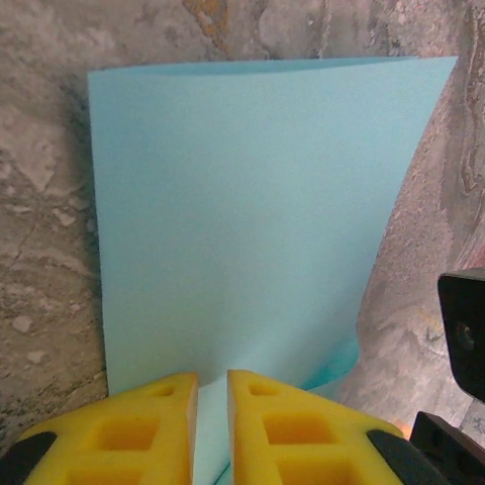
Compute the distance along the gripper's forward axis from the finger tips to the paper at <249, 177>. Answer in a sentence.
The approach depth from the fingertips to the paper at <249, 177> is about 0.6 centimeters.
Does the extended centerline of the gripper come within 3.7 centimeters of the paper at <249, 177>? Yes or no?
no
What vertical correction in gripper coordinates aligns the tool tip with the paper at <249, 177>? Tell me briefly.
Shift 5.0 centimeters up.
